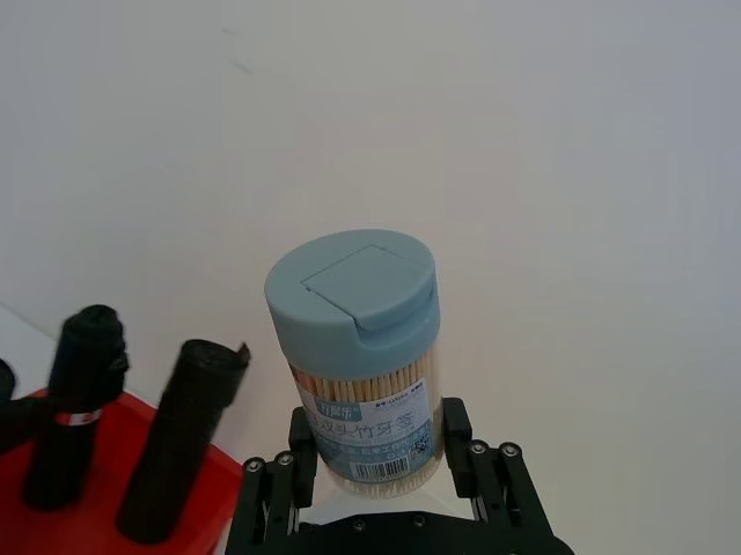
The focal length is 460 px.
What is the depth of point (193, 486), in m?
0.34
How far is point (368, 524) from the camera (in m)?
0.10
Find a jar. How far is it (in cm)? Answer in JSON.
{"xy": [351, 295], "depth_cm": 10.7}
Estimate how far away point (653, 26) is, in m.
0.30
